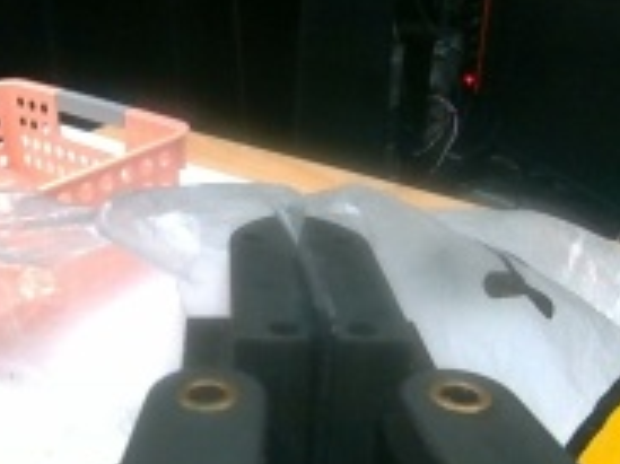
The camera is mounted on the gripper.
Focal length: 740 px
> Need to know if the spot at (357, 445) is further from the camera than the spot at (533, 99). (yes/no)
no
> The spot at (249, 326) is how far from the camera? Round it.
around 3 in
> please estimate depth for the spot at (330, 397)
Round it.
around 3 in
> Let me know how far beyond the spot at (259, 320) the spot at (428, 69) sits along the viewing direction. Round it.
around 74 in
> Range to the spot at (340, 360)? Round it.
around 3 in
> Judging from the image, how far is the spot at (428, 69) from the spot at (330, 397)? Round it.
around 77 in
